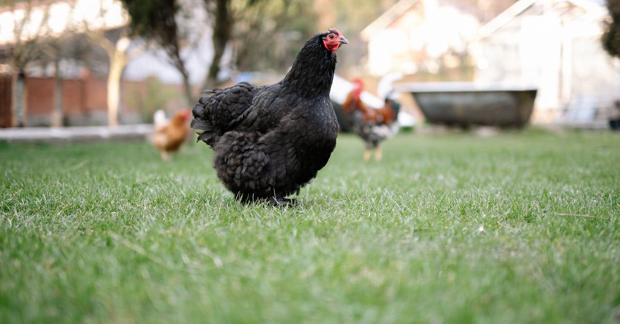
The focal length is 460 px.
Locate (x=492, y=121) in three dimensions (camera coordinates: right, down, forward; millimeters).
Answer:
(5470, -1226, 13797)

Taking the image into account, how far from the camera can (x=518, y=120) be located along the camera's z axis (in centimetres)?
1352

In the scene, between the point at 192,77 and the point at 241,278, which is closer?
the point at 241,278

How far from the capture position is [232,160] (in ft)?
11.9

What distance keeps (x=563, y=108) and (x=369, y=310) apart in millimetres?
16853

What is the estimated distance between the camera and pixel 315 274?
6.97ft

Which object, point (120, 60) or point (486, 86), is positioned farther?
point (486, 86)

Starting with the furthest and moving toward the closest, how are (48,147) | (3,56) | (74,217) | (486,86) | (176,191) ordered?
1. (486,86)
2. (3,56)
3. (48,147)
4. (176,191)
5. (74,217)

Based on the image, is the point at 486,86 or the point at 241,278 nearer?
the point at 241,278

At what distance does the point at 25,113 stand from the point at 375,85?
49.5 feet

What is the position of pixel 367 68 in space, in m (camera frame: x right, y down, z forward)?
(3.64, -5.96, 29.28)

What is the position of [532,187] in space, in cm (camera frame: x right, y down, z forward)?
(226, 26, 465)

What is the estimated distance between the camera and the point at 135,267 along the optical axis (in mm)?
2275

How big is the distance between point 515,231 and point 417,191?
1523 millimetres

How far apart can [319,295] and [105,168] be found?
507 centimetres

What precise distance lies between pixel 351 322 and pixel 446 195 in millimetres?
2756

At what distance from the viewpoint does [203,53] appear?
21.2 m

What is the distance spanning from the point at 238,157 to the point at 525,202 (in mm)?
2389

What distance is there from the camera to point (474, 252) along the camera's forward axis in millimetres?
2504

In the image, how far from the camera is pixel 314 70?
3627mm

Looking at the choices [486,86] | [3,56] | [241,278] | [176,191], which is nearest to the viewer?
[241,278]

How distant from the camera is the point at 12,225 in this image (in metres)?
3.00

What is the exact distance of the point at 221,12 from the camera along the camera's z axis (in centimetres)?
882
